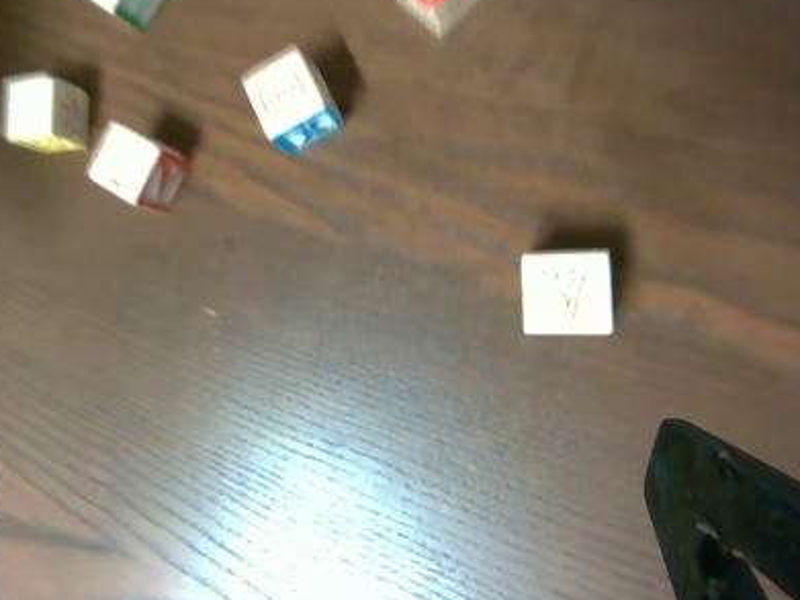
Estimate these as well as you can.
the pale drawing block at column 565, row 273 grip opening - 0.03 metres
